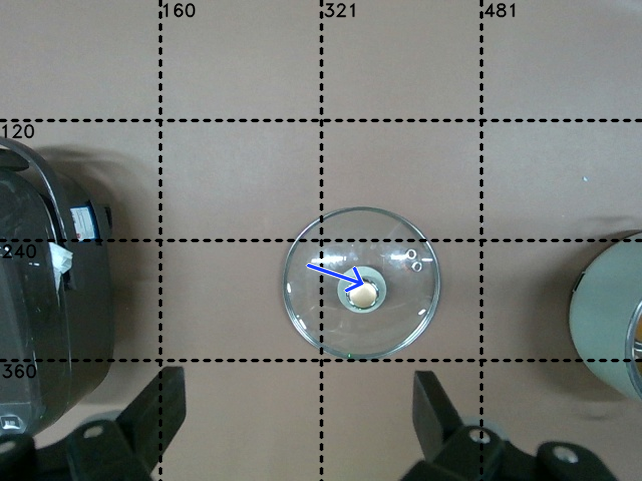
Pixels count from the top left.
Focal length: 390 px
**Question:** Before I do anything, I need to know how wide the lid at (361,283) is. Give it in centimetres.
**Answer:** 23.8 centimeters.

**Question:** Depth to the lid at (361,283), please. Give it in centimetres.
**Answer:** 54.1 centimeters.

